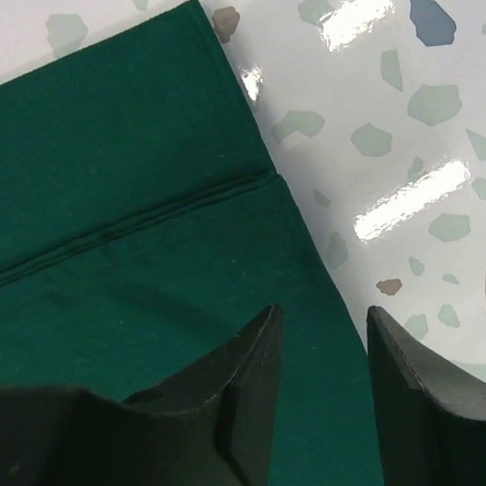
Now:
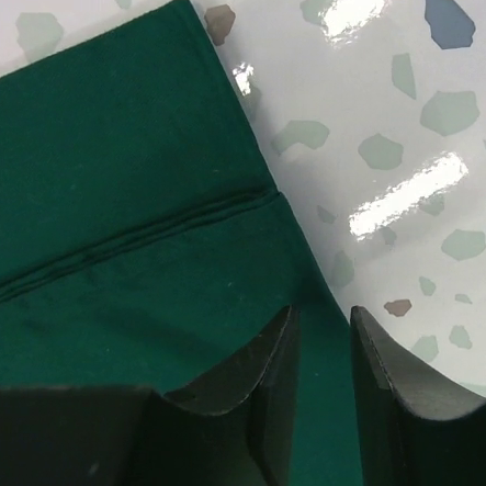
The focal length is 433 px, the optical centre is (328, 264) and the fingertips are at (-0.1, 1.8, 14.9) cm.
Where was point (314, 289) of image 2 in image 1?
[311, 267]
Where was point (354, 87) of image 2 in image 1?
[347, 80]
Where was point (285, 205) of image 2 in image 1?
[284, 187]
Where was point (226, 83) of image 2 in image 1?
[231, 77]
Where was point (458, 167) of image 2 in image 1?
[442, 154]
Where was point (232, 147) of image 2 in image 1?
[236, 134]
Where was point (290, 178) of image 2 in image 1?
[288, 163]
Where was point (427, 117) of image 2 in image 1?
[413, 109]
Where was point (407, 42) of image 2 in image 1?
[394, 40]
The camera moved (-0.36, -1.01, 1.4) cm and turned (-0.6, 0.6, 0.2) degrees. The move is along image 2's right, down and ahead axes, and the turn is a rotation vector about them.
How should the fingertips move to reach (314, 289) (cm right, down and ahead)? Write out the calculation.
Match in image 1: (311, 267)
Lens distortion: small
With the camera's turn undone = (311, 267) rotated by (0.6, -0.6, -0.2) degrees = (306, 263)
Shift in y = 263 - 289 = -26 px
Pixels from centre = 263 - 264 = -1 px
Depth = (focal length * move down - pixels from centre * move ahead) / shift = (433 * (-1.01) - (-1) * 1.4) / (-26) = (-437.33 - (-1.4)) / (-26) = -435.93 / (-26) = 16.8 cm
Right of the camera = (x - centre x) * depth / focal length = (314 - 328) * 16.8 / 433 = -0.5 cm
Down from the camera = (y - centre y) * depth / focal length = (289 - 264) * 16.8 / 433 = 1.0 cm
From the fingertips = (right, down, depth) - fingertips = (-0.5, 1.0, 16.8) - (-0.1, 1.8, 14.9) = (-0.4, -0.8, 1.9) cm
If I closed now, would that point be between the fingertips? no
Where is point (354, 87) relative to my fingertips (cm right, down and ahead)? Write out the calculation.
Match in image 1: (347, 80)
Lens distortion: small
With the camera's turn undone = (347, 80) rotated by (0.6, -0.6, -0.2) degrees = (342, 75)
Shift in x = 342 - 354 = -12 px
Pixels from centre = 342 - 328 = 14 px
Depth = (focal length * move right - pixels from centre * move ahead) / shift = (433 * (-0.36) - 14 * 1.4) / (-12) = (-155.88 - 19.6) / (-12) = -175.48 / (-12) = 14.6 cm
Right of the camera = (x - centre x) * depth / focal length = (354 - 328) * 14.6 / 433 = 0.9 cm
Down from the camera = (y - centre y) * depth / focal length = (87 - 264) * 14.6 / 433 = -6.0 cm
From the fingertips = (right, down, depth) - fingertips = (0.9, -6.0, 14.6) - (-0.1, 1.8, 14.9) = (1.0, -7.8, -0.3) cm
If I closed now, would that point be between the fingertips? no
